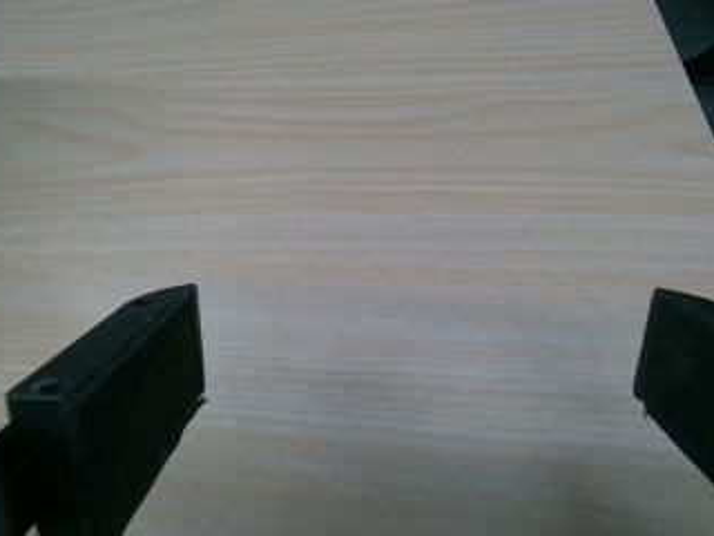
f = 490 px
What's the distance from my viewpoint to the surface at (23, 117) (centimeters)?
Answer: 22.8 cm.
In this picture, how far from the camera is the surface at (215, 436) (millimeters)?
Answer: 135 mm.
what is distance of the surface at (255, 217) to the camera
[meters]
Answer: 0.179 m.
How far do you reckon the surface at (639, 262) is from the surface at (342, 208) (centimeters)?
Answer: 10.2 cm.
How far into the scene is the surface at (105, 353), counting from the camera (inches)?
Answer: 2.7 in.
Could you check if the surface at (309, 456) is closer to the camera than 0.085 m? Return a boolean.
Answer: False
